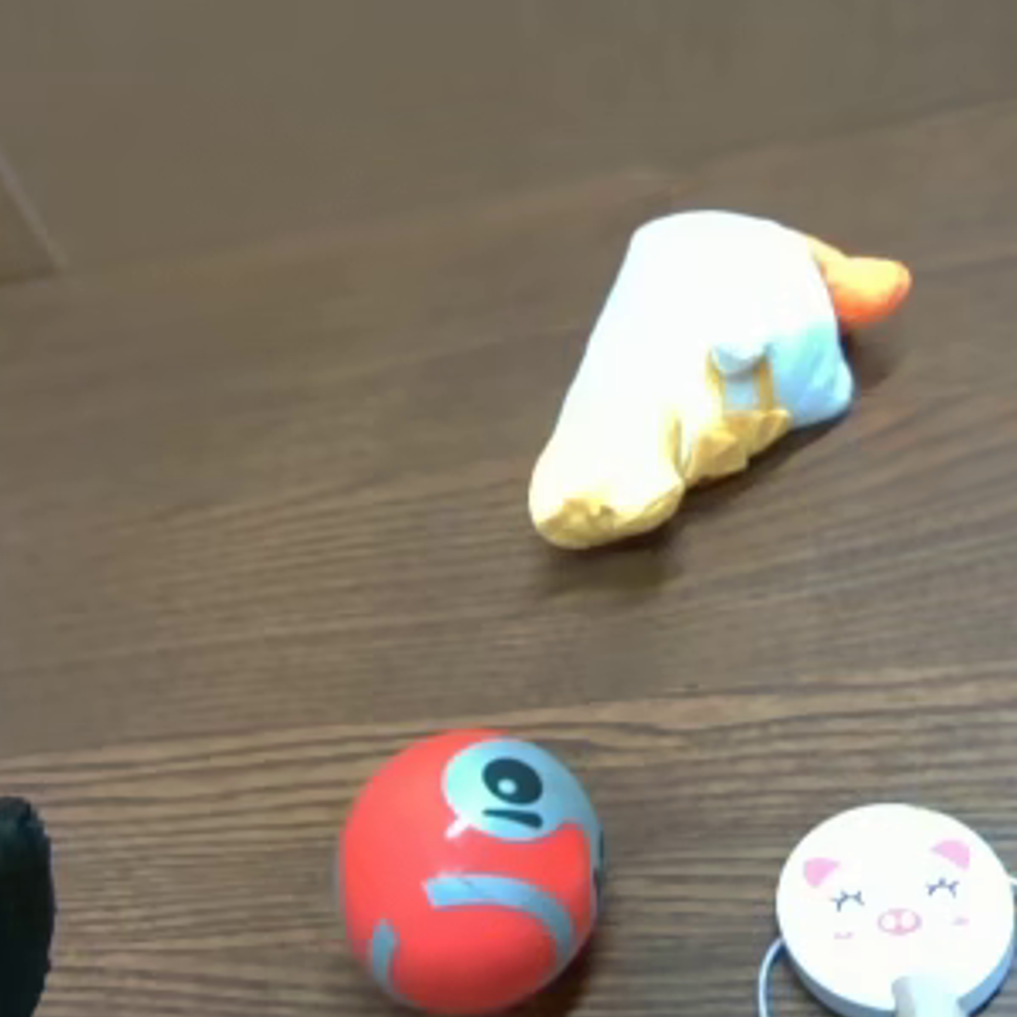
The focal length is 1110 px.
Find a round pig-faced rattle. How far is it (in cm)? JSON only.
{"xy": [896, 886], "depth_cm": 24.0}
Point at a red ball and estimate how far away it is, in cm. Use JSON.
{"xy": [472, 839], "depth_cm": 22.1}
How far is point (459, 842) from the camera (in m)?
0.220
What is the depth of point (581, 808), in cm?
23.8
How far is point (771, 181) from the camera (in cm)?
55.3
